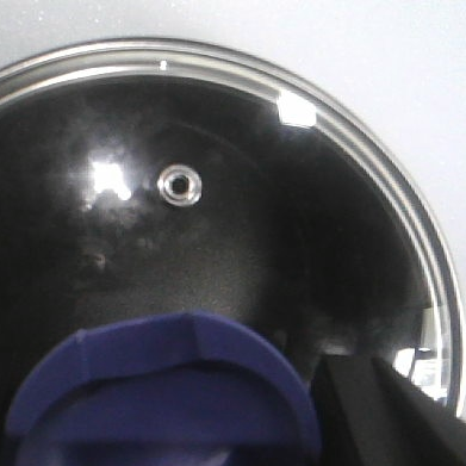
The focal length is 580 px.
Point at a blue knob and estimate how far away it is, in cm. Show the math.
Position in the image: (163, 410)
Edges: (4, 442), (321, 442)
Size in pixels = 321 - 4 = 317 px
Physical size ≈ 5.2 cm
Depth = focal length · physical size / size in pixels = 580 · 5.2 / 317 = 9.5 cm
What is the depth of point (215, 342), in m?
0.10
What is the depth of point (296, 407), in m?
0.10
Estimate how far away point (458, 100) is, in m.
0.25
